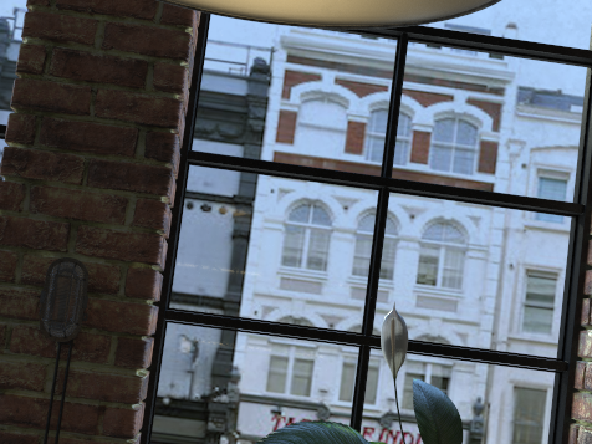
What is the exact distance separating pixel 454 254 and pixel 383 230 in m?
0.17

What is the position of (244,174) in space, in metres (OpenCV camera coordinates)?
(-0.11, -0.10, 2.37)

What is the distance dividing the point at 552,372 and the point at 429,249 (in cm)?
38

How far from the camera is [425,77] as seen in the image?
2.42 m

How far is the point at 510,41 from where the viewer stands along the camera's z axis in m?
2.41

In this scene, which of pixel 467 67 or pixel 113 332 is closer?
pixel 113 332

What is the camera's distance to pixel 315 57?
7.90 feet

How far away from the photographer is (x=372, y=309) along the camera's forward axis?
2337 millimetres

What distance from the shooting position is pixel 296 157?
238 cm

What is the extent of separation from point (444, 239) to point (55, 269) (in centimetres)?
86

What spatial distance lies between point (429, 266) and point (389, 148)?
271 millimetres

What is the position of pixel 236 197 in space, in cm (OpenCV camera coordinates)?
(-13, -5, 236)

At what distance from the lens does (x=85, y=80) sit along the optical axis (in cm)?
207

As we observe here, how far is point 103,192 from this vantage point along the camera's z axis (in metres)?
2.07

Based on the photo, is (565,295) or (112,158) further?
(565,295)

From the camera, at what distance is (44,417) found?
6.58ft

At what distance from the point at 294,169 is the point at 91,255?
52cm

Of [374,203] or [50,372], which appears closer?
[50,372]

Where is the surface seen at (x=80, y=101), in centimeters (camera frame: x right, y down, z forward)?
(-41, -23, 207)

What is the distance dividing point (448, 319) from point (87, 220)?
82cm

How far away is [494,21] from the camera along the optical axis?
2.45m
